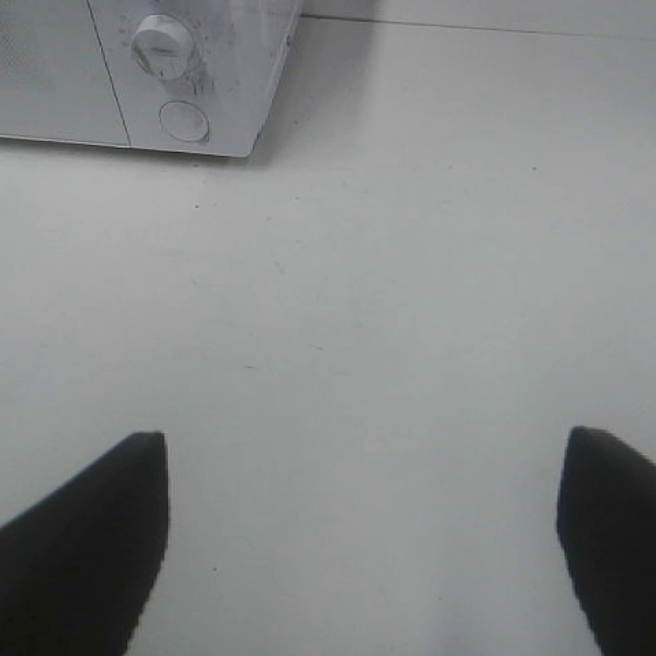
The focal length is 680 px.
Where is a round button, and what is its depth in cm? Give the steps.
Location: (183, 122)
Endpoints: (160, 121), (207, 121)
Span in pixels = 207 − 160 = 47 px
True span ≈ 3.5 cm
Depth = focal length × true span ÷ span in pixels = 680 × 3.5 ÷ 47 = 50.6 cm
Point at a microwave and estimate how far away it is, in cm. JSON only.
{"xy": [129, 74], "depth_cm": 47.5}
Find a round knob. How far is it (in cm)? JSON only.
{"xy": [163, 44], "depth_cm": 43.7}
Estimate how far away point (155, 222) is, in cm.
50.1
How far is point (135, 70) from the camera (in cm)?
47.3
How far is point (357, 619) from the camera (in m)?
0.331
